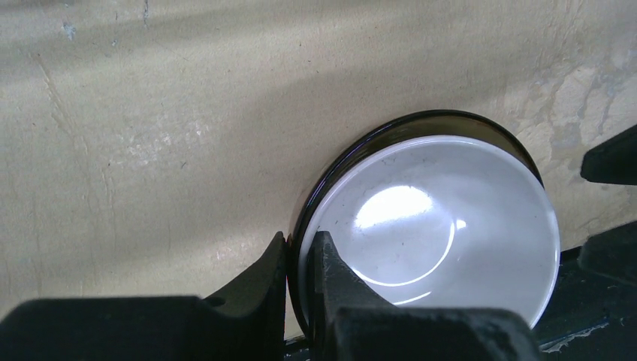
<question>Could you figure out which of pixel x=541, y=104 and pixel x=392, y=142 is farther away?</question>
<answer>Pixel x=541, y=104.</answer>
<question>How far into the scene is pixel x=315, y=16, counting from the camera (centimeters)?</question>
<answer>19.1cm.</answer>
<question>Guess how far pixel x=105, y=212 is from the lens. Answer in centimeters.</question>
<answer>19.8cm.</answer>
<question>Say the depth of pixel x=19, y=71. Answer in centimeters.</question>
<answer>17.7cm.</answer>
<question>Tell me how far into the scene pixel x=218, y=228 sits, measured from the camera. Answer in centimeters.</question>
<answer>20.9cm.</answer>
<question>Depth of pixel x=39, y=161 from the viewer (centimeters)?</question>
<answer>18.7cm.</answer>
